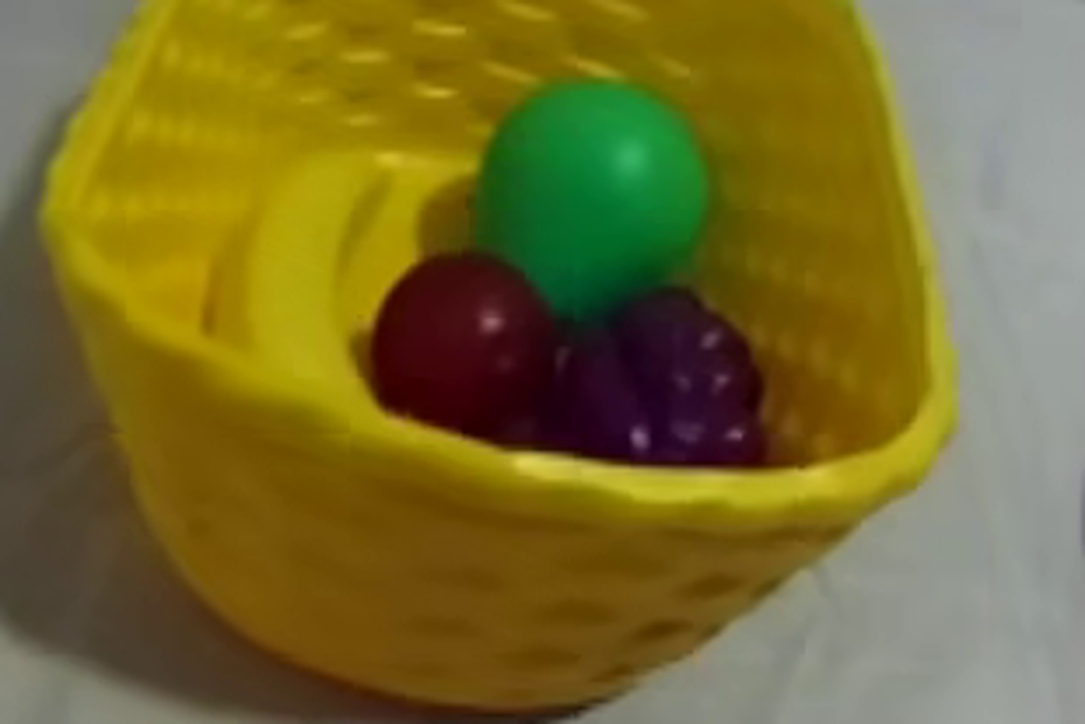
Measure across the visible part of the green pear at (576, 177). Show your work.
Real span: about 6.5 cm
Edge pixels: (506, 116), (685, 272)
Span in the image = sqrt((685 - 506)^2 + (272 - 116)^2) = 237 px
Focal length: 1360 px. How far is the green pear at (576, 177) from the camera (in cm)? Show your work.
Depth = focal length * real span / span in the image = 1360 * 6.5 / 237 = 37.3 cm
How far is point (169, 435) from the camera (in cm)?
24.5
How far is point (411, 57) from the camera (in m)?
0.400
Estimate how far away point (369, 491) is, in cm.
22.9
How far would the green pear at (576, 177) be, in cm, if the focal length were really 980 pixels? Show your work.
Depth = focal length * real span / span in the image = 980 * 6.5 / 237 = 26.9 cm
